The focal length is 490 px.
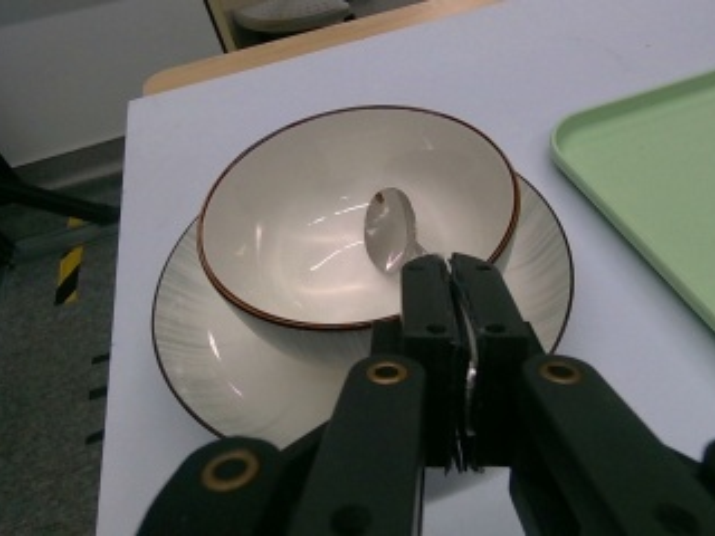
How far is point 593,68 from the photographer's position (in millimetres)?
335

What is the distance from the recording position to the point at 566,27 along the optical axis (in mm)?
380

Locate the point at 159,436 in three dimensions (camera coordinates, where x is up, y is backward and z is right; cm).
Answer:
(-7.0, -20.7, -8.1)

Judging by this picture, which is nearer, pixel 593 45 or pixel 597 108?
pixel 597 108

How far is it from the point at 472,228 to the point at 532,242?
33 mm

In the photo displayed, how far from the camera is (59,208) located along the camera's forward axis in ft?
3.855

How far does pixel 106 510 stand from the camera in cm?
19.0

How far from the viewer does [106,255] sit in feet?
3.957

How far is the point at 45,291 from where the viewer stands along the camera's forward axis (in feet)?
3.822

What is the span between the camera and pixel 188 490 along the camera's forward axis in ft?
0.183

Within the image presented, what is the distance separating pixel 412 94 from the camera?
0.347 m

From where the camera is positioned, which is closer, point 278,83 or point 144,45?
point 278,83

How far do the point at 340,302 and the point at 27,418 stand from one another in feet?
3.254

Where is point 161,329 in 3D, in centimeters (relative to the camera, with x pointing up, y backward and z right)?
(-2.5, -20.7, -8.0)

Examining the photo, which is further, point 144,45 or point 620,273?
point 144,45

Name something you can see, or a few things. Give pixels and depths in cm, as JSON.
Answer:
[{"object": "white plate", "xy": [217, 374], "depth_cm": 20.1}, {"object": "metal spoon", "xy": [392, 228], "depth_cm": 20.4}, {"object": "cream bowl", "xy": [291, 211], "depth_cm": 21.7}]

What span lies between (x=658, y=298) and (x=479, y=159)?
0.104 m

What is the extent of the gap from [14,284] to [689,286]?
1.378m
